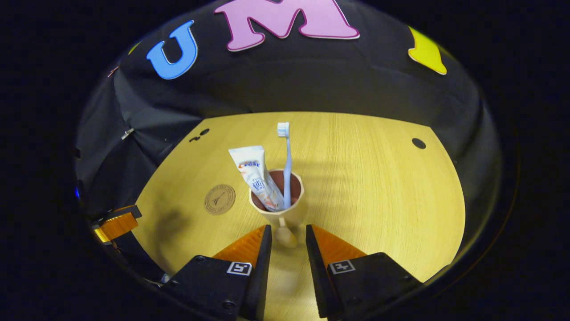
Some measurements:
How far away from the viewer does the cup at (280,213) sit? around 16.2 centimeters
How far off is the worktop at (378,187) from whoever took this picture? around 23.7 centimeters
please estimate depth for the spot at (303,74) around 33.5 centimeters
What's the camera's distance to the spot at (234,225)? around 24.9 centimeters
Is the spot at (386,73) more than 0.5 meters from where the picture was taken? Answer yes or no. no
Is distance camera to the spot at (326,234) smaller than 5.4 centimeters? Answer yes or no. no
